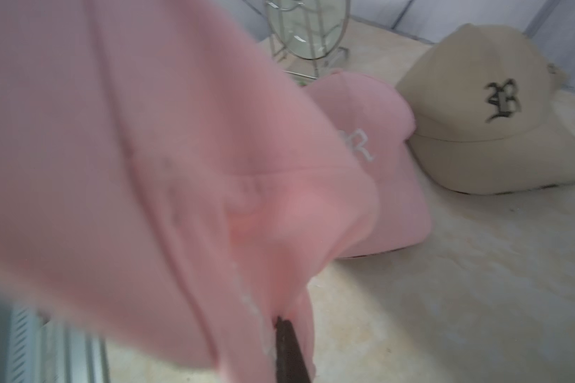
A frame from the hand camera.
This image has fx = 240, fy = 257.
> If you had to point to where the brim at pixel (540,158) isn't, would you point right or left of centre?
left
> To slide the cap at pixel (493,143) to the horizontal centre of the photo, which way should it move, right or left?
left
> Would the brim sit on the right once the photo is rotated through 180 degrees?
no
> If you stood in front of the camera facing into its lens, which hand would be on the side of the cap at pixel (493,143): left or right?
left
